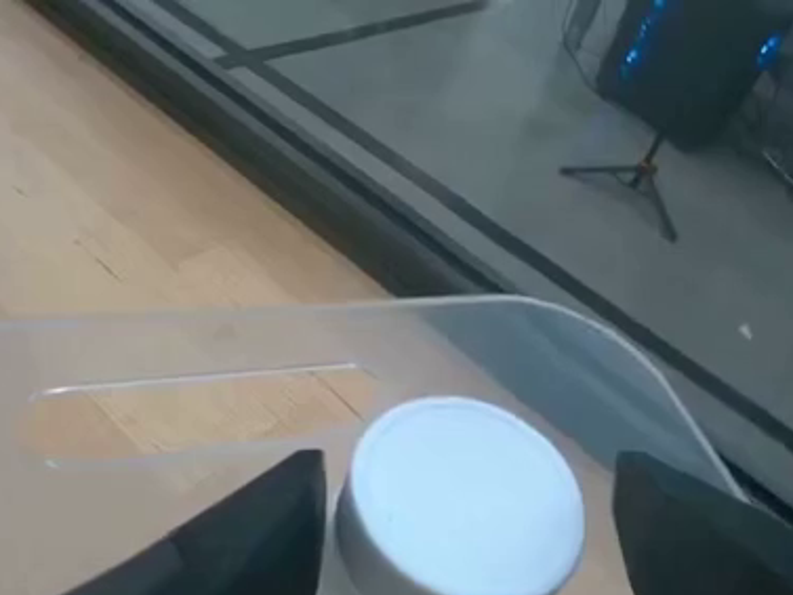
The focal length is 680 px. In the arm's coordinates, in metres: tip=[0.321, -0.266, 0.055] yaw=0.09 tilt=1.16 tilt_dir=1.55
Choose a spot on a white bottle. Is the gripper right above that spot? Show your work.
White bottle: at (453, 539)
Spot straight below the gripper: (478, 493)
Gap right in the image: about -0.007 m
Gap up in the image: about -0.014 m
Image right, in the arm's axes = (cos(yaw), sin(yaw)) = (cos(0.09), sin(0.09)) = (0.996, 0.090)
Image up, in the arm's axes = (-sin(yaw), cos(yaw)) = (-0.090, 0.996)
Move = gap right * image right + gap up * image up = -0.007 * (0.996, 0.090) + (-0.014) * (-0.090, 0.996) = (-0.006, -0.015) m
New position = tip + move = (0.321, -0.266) + (-0.006, -0.015) = (0.315, -0.281) m
Distance to move = sqrt((-0.006)^2 + (-0.015)^2) = 0.016 m
Lined up (within 0.02 m)? 0.016 < 0.02, so yes
